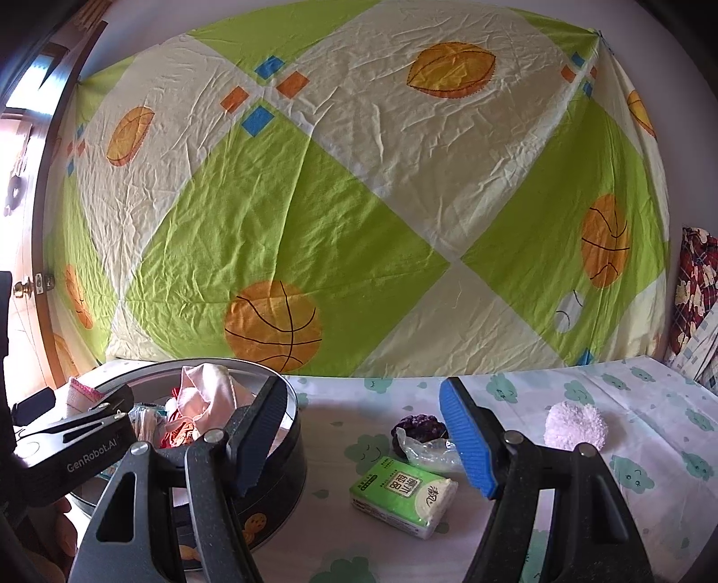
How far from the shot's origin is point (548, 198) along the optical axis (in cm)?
31.5

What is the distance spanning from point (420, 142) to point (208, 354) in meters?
0.44

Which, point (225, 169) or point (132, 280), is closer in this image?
point (225, 169)

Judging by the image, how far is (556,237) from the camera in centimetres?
33.6

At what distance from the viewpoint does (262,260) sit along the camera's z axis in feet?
1.10

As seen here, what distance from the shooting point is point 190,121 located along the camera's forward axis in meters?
0.29

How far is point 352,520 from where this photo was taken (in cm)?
16.5

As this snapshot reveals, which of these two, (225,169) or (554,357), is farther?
(554,357)

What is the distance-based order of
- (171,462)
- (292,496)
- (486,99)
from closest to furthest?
(171,462) → (292,496) → (486,99)

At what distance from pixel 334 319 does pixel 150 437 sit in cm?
27.3

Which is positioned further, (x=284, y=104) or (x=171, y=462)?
(x=284, y=104)

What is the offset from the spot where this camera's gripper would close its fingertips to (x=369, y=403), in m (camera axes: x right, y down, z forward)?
(0.009, 0.086, 0.210)

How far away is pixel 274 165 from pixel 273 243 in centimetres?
10.4

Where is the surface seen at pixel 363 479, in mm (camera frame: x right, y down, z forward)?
(1, 131, 183)

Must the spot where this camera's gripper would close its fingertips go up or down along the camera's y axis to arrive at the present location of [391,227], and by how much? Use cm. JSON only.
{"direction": "up", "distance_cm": 13.6}

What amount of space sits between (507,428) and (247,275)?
372 mm

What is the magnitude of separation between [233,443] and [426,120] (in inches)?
14.86

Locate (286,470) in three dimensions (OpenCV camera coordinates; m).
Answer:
(-0.055, 0.118, 0.170)

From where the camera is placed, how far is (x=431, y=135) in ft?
0.96

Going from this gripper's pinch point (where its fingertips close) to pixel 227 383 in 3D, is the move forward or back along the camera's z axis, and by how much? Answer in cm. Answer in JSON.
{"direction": "forward", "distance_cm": 5.5}

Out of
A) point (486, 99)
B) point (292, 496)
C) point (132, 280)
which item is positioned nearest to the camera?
point (292, 496)

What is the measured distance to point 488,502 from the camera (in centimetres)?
16.6

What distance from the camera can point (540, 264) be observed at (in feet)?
1.14

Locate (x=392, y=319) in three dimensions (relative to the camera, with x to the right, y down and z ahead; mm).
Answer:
(41, 14, 375)

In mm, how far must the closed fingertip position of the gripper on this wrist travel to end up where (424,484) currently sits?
113

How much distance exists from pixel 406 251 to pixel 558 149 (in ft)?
0.97

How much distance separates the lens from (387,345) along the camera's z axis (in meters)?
0.39
